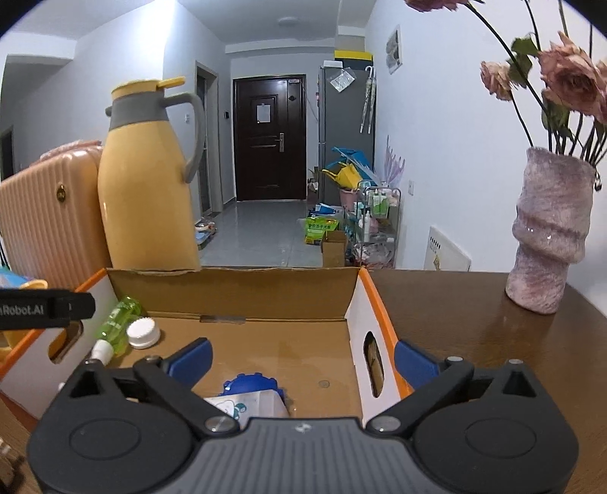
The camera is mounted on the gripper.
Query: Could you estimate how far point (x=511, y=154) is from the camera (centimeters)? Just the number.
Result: 61.8
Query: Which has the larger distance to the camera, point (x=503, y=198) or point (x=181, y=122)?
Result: point (x=181, y=122)
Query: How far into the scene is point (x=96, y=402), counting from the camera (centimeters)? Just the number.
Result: 5.2
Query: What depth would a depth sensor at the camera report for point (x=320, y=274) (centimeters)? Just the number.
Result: 30.5
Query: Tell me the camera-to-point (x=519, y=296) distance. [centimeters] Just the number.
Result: 34.4
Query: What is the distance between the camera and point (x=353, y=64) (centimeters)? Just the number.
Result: 226.4
